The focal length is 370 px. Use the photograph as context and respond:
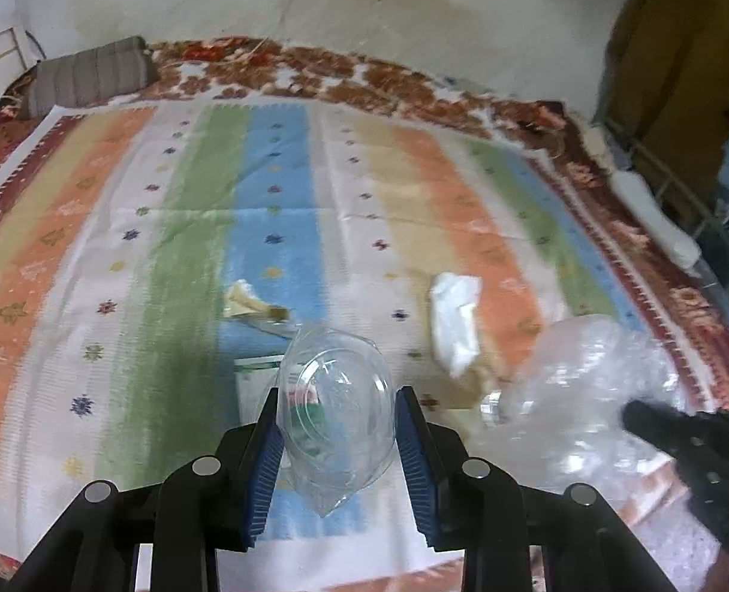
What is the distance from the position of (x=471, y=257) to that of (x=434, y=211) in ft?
0.365

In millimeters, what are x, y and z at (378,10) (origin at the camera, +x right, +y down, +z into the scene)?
(59, -871, 875)

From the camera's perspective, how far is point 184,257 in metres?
0.406

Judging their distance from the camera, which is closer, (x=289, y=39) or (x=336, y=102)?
(x=336, y=102)

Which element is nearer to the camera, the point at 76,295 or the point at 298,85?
the point at 76,295

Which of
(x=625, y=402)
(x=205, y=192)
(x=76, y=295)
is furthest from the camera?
(x=205, y=192)

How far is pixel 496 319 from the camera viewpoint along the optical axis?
1.547 ft

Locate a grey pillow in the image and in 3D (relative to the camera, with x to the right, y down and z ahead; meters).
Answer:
(94, 74), at (-0.703, -0.609, 0.648)

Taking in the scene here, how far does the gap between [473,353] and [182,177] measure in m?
0.496

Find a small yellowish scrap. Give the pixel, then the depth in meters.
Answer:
(248, 301), 0.354 meters

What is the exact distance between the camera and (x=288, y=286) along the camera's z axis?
418mm

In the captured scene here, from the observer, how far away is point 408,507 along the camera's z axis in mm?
277

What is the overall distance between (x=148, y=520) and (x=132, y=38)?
126.6 centimetres

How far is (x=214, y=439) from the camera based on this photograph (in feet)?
0.919

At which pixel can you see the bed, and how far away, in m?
[34, 249], 0.346 m

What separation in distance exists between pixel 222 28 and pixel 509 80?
0.967 meters

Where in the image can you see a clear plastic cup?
[334, 405]

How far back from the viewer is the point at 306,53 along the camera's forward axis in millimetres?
923

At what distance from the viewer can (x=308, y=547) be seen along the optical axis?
0.240m

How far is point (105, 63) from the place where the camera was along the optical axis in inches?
26.23

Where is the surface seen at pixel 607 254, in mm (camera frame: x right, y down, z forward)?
(555, -99, 704)
